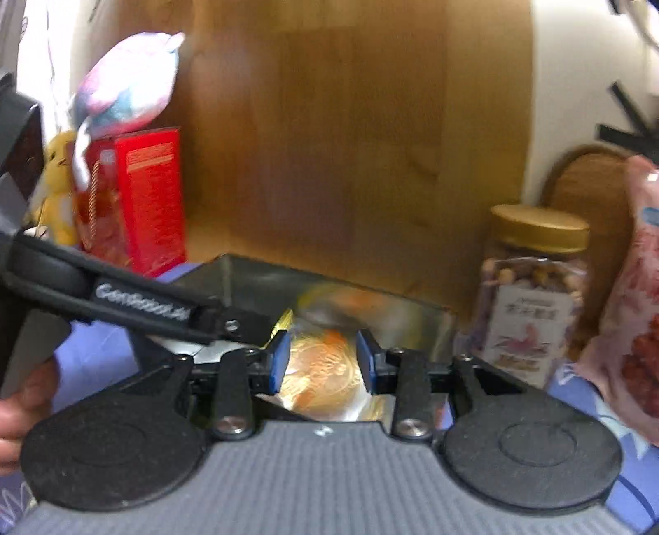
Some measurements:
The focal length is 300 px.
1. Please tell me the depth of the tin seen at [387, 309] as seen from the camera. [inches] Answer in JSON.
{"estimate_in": 7.7}
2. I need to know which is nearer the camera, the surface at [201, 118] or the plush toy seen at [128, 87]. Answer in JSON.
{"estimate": "plush toy seen at [128, 87]"}
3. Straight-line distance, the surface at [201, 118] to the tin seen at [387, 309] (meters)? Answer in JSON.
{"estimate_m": 0.339}
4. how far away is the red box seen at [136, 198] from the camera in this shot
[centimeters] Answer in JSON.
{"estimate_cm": 31.2}
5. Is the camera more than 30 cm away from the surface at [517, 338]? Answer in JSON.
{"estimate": false}
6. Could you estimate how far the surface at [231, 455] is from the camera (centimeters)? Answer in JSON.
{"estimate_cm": 4.7}
